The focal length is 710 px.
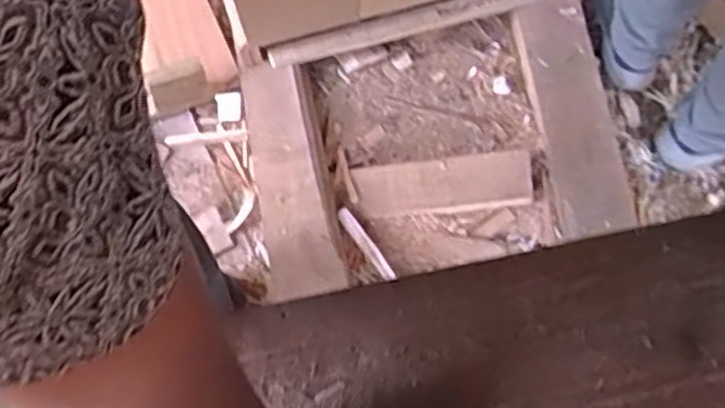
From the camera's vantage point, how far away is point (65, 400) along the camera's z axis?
1.518 ft

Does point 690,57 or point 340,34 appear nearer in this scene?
point 340,34

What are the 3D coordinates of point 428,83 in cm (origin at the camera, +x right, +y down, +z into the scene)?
(13.1, -23.9, 140.5)

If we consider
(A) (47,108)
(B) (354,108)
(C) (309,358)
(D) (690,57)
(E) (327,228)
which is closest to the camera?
(A) (47,108)

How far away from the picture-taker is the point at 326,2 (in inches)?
47.49

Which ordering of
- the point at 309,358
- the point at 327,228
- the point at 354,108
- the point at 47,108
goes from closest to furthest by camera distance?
1. the point at 47,108
2. the point at 309,358
3. the point at 327,228
4. the point at 354,108

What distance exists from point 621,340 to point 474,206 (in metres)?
0.80

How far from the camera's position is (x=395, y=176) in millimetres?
1298

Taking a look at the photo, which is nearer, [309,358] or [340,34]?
[309,358]

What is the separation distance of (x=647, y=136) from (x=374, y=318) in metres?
1.11

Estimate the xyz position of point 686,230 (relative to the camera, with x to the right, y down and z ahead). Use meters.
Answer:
(0.245, 0.020, 0.533)

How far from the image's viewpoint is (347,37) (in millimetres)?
1310

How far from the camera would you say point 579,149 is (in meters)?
1.35

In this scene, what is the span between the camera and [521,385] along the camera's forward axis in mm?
486

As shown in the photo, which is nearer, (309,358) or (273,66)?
(309,358)

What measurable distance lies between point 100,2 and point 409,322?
0.35 m

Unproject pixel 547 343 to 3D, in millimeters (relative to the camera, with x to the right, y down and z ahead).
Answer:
(131, 98, 498)

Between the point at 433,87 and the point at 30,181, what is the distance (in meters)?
1.28

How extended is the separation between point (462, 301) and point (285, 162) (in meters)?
0.76

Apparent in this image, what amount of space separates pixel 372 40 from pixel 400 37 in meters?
0.07

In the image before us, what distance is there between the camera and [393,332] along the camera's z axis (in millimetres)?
495

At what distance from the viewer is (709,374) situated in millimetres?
492

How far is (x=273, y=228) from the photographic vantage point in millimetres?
1232
